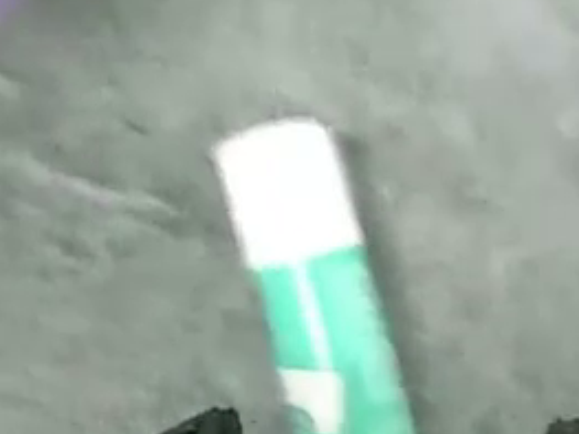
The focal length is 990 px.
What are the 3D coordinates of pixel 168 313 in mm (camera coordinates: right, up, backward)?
(-22, -17, -178)

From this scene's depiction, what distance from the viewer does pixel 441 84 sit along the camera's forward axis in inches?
7.52

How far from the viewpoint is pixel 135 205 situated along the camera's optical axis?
18.1 centimetres

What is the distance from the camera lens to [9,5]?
0.608 feet

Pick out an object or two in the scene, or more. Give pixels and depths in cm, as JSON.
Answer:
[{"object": "glue stick", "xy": [333, 373], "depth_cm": 16.5}]

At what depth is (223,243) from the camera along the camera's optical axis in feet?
0.59

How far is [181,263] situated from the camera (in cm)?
18.0

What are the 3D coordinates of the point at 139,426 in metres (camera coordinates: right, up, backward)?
(-0.026, -0.037, -0.174)

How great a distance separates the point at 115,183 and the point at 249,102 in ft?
0.10

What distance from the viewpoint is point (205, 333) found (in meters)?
0.18

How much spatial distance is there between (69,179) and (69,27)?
0.093 ft

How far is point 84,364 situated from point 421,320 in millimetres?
61

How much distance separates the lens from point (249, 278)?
18.1cm

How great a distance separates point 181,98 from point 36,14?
0.03 m

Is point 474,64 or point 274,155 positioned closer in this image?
point 274,155

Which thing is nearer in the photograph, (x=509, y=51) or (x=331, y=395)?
(x=331, y=395)

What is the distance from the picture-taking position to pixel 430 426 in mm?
179
